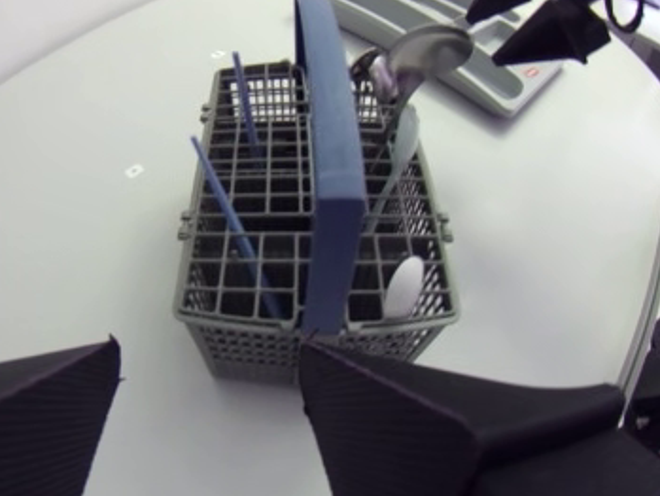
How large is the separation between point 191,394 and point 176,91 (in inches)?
14.65

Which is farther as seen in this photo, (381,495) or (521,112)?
(521,112)

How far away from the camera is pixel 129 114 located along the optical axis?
45.8 centimetres

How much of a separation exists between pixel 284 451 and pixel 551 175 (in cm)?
40.8

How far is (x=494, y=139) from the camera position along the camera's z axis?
1.566 feet

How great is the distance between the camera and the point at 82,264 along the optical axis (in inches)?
13.47

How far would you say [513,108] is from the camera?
46.4 centimetres

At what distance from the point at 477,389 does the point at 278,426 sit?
254 mm

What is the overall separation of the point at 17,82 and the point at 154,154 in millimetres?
336

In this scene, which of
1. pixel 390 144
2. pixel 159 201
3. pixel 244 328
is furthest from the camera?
pixel 159 201

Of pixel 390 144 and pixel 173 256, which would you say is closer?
pixel 390 144

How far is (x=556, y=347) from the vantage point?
0.342m

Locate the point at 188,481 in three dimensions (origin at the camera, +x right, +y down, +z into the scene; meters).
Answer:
(-0.089, 0.166, 0.258)

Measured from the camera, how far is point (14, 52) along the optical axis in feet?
1.645

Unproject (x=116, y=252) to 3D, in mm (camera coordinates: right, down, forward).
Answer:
(-192, 5, 353)

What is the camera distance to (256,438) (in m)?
0.282

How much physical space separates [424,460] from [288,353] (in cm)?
20.1

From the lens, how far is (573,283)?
37.9 centimetres

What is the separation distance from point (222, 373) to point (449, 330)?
18.4 centimetres

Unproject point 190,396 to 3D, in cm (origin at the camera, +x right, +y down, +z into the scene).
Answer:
(-9.9, 11.2, 29.3)

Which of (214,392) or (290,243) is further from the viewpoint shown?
(214,392)

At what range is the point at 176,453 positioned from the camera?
268 mm

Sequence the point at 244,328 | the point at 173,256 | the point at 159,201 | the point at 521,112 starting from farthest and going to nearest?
1. the point at 521,112
2. the point at 159,201
3. the point at 173,256
4. the point at 244,328
